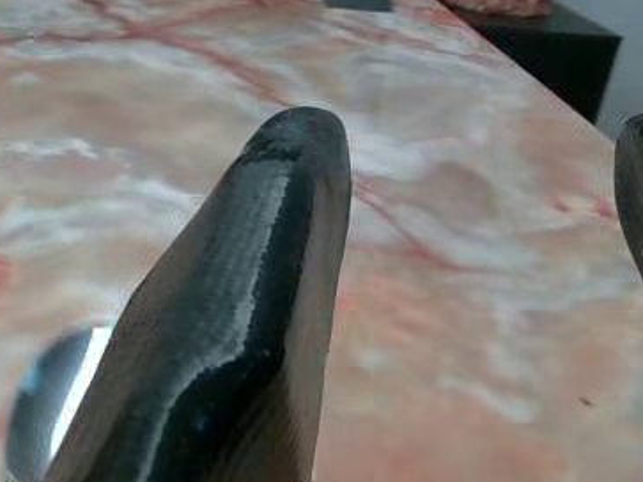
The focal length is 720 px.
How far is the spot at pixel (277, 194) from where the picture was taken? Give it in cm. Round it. approx. 7 centimetres
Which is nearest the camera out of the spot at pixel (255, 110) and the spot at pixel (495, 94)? the spot at pixel (255, 110)
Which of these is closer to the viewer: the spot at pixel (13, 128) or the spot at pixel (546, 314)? the spot at pixel (546, 314)
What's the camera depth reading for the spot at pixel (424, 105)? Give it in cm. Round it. approx. 46 centimetres
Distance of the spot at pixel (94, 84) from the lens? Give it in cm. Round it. approx. 43 centimetres
